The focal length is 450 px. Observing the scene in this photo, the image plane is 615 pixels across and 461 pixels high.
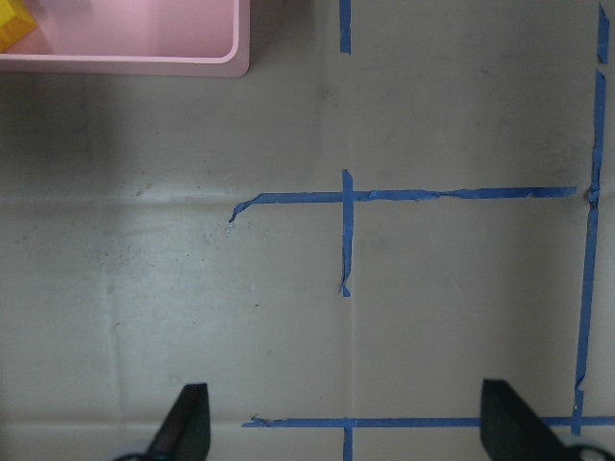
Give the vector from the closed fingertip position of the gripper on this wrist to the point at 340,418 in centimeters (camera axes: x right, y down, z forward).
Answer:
(2.1, 13.9, 31.1)

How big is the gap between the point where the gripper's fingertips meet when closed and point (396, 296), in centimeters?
29.9

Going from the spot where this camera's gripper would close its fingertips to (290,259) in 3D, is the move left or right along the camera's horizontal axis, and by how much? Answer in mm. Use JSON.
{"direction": "left", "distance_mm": 30}

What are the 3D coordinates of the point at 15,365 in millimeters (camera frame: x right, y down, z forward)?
(-312, 142, 473)

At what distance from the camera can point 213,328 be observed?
46.0cm

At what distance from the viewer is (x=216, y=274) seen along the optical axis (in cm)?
45.2

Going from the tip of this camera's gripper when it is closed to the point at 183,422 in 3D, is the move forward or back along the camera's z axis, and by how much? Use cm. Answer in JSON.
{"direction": "back", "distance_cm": 4.0}

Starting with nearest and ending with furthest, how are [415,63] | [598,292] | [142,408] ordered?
[415,63] → [598,292] → [142,408]

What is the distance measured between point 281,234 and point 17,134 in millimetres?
277

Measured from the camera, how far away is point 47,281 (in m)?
0.458

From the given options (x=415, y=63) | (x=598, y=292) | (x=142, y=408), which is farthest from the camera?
(x=142, y=408)

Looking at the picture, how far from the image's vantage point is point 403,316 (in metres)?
0.453

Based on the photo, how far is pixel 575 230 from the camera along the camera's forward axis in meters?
0.435

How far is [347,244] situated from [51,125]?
12.31 inches

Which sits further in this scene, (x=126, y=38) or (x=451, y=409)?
(x=451, y=409)

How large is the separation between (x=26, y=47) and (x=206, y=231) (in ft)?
0.794

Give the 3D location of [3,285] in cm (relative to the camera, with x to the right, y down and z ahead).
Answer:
(-31.7, 5.6, 46.0)

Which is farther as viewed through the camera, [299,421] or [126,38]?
[299,421]

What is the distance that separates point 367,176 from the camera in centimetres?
43.2

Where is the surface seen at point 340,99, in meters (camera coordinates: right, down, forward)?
(0.030, -0.126, 0.423)

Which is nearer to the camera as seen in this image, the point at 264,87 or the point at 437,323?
the point at 264,87

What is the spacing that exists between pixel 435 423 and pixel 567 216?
0.249m

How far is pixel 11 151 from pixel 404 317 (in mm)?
426

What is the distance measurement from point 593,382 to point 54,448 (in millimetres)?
578

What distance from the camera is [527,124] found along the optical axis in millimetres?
421

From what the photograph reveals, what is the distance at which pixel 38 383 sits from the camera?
0.475m

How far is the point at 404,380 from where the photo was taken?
0.463 metres
